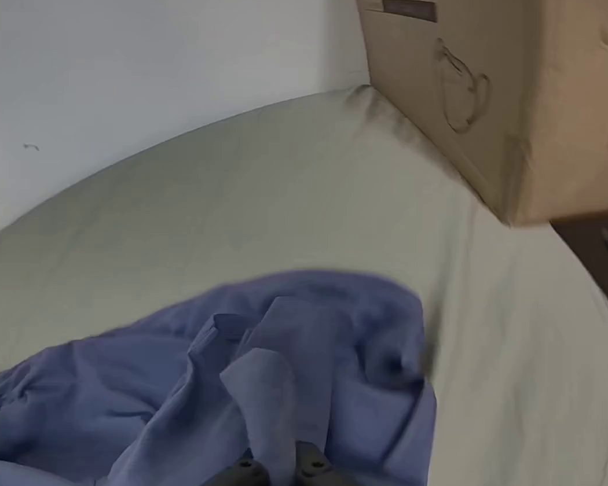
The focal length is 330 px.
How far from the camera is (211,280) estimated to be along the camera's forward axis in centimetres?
35.6

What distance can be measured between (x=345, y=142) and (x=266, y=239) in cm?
25.4

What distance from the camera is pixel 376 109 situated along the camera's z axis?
0.64 m

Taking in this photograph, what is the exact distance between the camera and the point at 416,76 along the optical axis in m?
0.49

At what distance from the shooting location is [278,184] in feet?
1.57

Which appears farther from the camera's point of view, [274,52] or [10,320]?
[274,52]

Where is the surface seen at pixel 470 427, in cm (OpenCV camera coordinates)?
(12.2, 12.4, 18.9)

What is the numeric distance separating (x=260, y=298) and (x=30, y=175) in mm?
978

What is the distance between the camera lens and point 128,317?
1.127ft

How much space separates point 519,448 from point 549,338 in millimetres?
103

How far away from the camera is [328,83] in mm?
790

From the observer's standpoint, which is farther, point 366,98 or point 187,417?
point 366,98

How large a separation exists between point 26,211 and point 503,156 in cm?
124.5

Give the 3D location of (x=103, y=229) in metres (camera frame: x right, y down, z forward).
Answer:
(-0.357, -0.038, 0.524)

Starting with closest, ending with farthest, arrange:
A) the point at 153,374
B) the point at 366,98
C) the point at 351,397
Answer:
the point at 351,397 → the point at 153,374 → the point at 366,98

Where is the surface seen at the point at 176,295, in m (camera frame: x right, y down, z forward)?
(-0.144, 0.056, 0.351)

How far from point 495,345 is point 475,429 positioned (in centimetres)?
7.4

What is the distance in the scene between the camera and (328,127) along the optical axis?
0.60m

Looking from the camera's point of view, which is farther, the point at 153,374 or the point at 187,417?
the point at 153,374

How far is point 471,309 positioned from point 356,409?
14.9 cm

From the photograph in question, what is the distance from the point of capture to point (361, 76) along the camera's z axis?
783 mm

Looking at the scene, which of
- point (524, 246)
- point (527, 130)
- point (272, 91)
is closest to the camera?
point (527, 130)

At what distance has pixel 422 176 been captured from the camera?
430 mm
